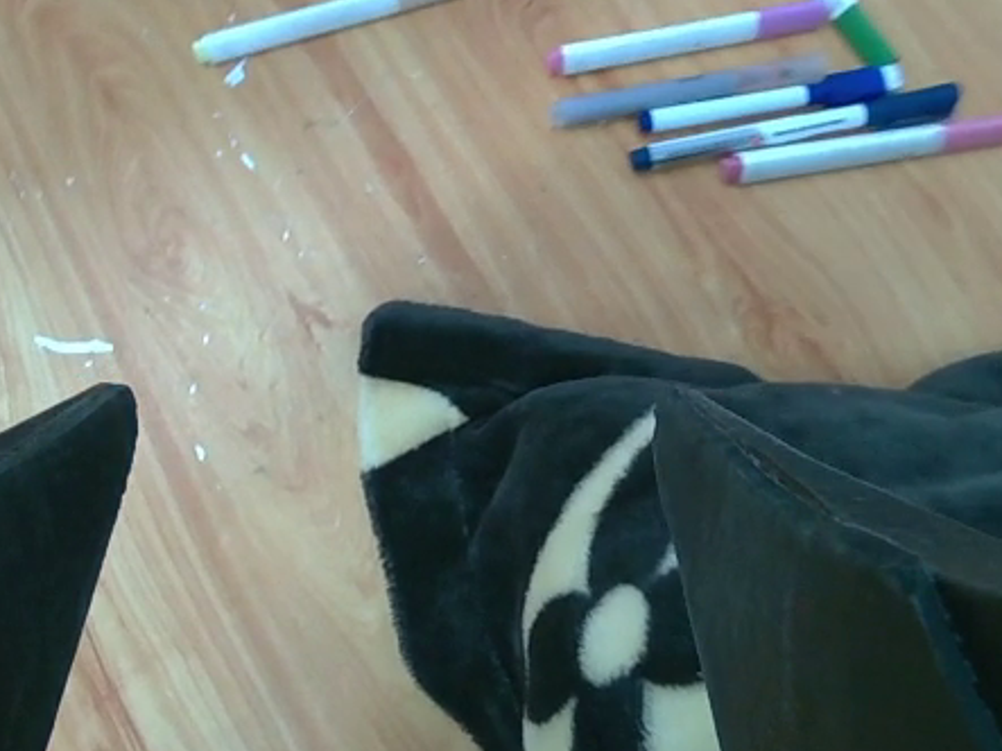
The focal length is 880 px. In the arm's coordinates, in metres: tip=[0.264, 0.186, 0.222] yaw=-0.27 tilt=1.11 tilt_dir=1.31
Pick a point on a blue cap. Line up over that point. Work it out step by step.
Blue cap: at (935, 102)
Going straight down, the gripper lands at: (414, 471)
Error right in the picture ≈ 0.218 m
Error up in the picture ≈ 0.151 m
Picture right, in the arm's axes = (cos(yaw), sin(yaw)) = (cos(-0.27), sin(-0.27)) = (0.964, -0.267)
Picture up, in the arm's axes = (-sin(yaw), cos(yaw)) = (0.267, 0.964)
Move = error right × picture right + error up × picture up = 0.218 × (0.964, -0.267) + 0.151 × (0.267, 0.964) = (0.250, 0.087) m
Goal = tip + move = (0.264, 0.186) + (0.250, 0.087) = (0.514, 0.273) m
Length of the move = √(0.250² + 0.087²) = 0.265 m
Lined up to begin with (within 0.02 m)? 0.265 ≥ 0.02, so no
